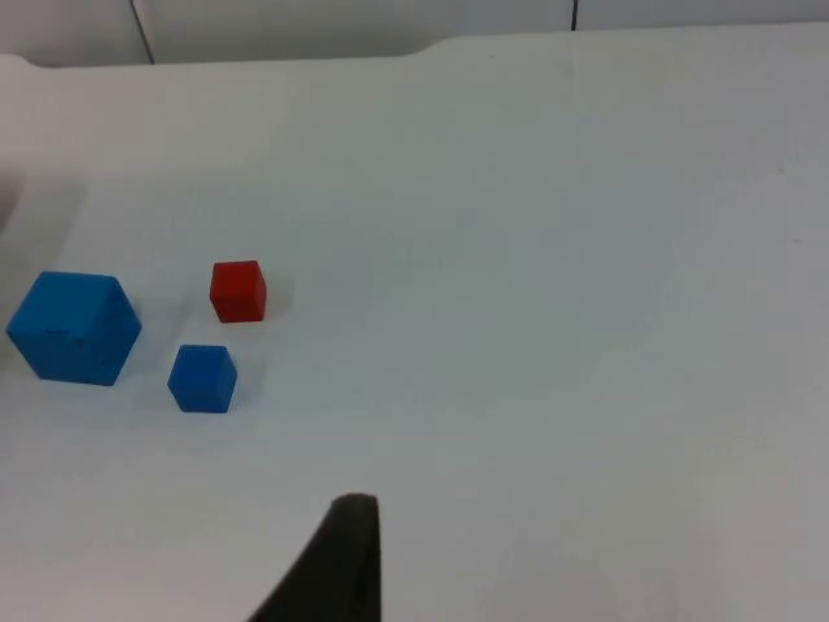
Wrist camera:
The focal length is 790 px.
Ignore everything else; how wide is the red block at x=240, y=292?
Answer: 39 mm
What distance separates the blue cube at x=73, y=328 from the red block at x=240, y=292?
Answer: 99 mm
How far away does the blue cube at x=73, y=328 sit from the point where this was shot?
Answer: 462 mm
